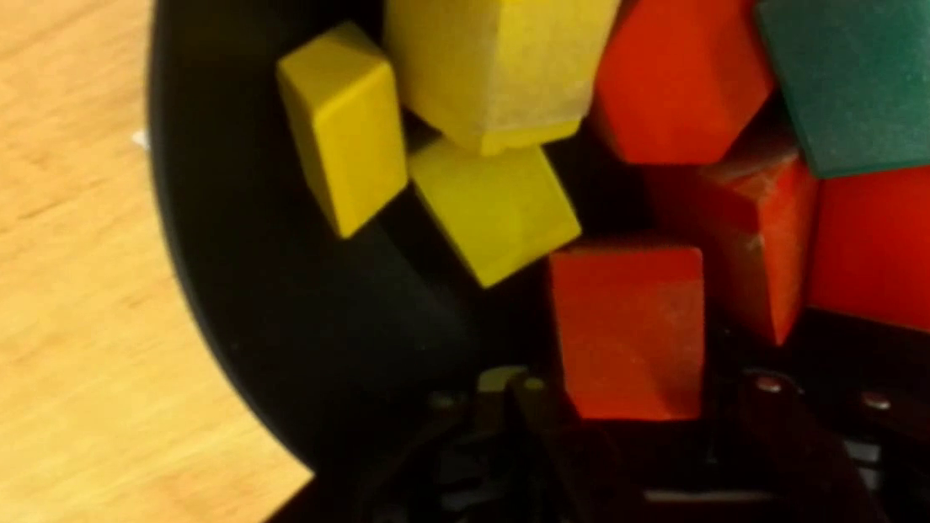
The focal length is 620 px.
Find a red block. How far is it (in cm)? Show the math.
Location: (628, 333)
Edges: (626, 247), (630, 420)
Span in the image = sqrt((630 - 626)^2 + (420 - 247)^2) = 173 px
True span: about 3.9 cm
Depth = focal length * true span / span in the image = 620 * 3.9 / 173 = 14.0 cm
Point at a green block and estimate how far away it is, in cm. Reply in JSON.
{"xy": [871, 85], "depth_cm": 10.4}
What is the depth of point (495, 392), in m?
0.133
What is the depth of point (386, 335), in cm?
14.2
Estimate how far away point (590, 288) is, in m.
0.135
